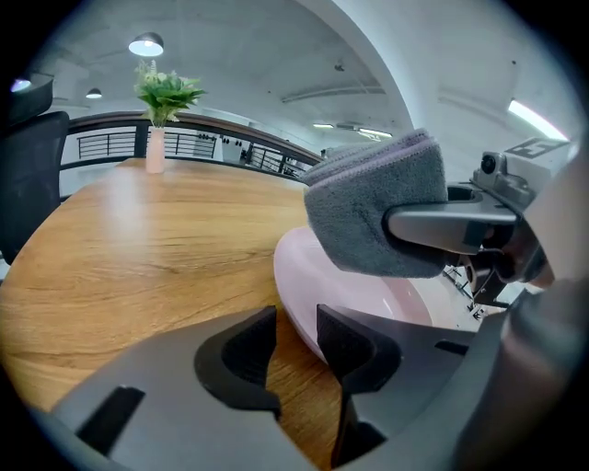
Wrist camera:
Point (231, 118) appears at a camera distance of 4.056 meters.
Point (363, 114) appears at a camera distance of 3.248 meters.
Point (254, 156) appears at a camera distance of 4.972 meters.
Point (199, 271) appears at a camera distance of 0.128 meters.
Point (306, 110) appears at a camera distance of 4.062 meters.
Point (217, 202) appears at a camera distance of 0.266 meters.
